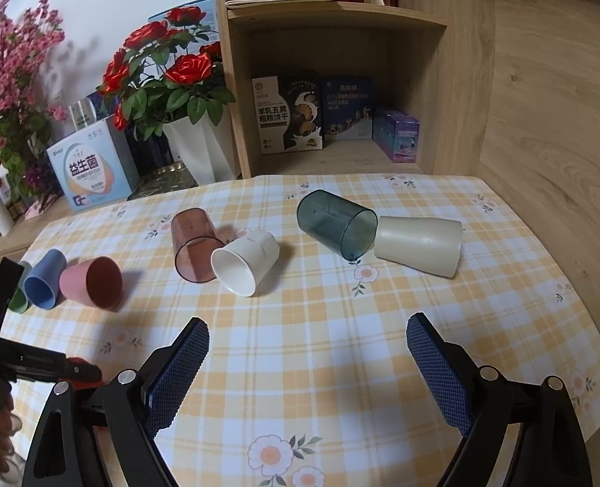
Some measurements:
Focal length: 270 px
1. which one closer to camera, the point at (244, 338) or the point at (202, 381)?
the point at (202, 381)
2. What is the distance between the camera and the point at (489, 384)?
2.3 inches
3. Is the distance from the camera to the point at (377, 327) smaller than the distance from the camera to the point at (291, 284)?
yes
4. camera to the point at (414, 261) distance pls
11.7 inches
5. How long would a straight line from the point at (202, 381) to the point at (291, 284) be?
6.1 inches
6. What's the range from the camera to the point at (269, 265)?
12.3 inches
